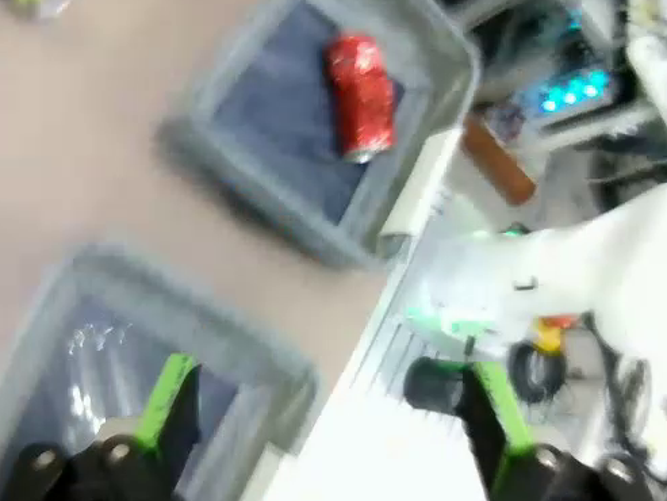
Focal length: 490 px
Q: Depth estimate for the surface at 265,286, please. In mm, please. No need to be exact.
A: 450 millimeters
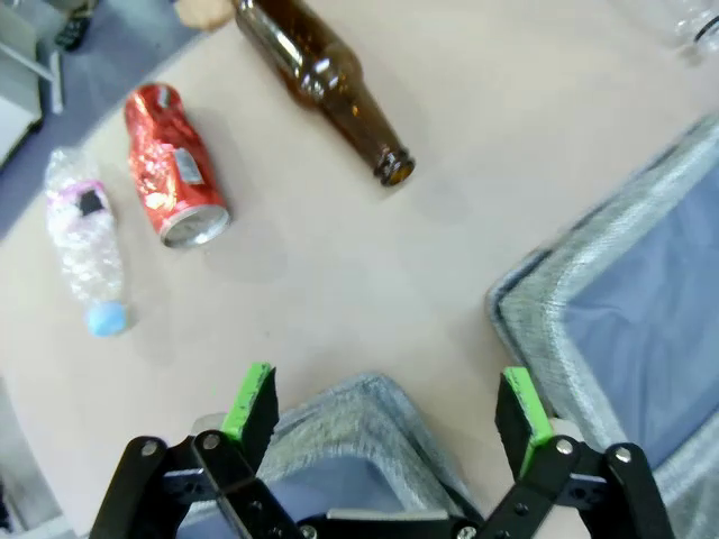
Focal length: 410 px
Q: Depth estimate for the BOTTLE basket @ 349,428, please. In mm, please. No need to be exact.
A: 175 millimeters
